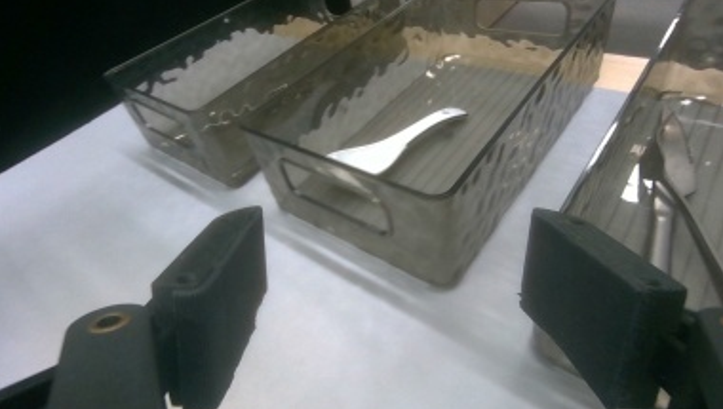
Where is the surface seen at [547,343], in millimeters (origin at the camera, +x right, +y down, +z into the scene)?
(87, 66, 195)

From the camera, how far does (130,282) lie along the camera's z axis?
0.29 meters

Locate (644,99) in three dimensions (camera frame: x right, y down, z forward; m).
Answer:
(0.171, -0.063, 0.250)

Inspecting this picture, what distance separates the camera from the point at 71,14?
51.7cm

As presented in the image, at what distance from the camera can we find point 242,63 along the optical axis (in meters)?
0.47

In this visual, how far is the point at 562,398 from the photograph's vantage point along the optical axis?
187 mm

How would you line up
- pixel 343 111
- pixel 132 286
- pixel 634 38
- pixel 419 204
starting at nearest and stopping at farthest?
1. pixel 419 204
2. pixel 132 286
3. pixel 343 111
4. pixel 634 38

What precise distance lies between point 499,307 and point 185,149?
274mm

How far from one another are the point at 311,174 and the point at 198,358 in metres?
0.20

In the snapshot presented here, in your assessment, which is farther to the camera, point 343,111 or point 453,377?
point 343,111

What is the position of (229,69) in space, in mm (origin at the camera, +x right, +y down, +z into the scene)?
(-149, -152, 463)

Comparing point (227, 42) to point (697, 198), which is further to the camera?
point (227, 42)

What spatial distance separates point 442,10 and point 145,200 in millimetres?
325

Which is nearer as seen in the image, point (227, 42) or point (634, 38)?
point (634, 38)

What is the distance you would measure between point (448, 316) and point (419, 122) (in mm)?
164

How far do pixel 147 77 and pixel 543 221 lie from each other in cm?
40.6

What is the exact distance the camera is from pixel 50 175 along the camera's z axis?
0.41 metres

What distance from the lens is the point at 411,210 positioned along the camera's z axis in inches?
7.87

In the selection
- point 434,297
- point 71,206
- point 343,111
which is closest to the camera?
point 434,297

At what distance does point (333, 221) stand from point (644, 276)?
0.676ft

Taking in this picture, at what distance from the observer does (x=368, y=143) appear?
1.143 ft

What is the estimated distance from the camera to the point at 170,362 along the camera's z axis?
6.6 cm

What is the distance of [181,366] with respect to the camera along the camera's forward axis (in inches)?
2.62
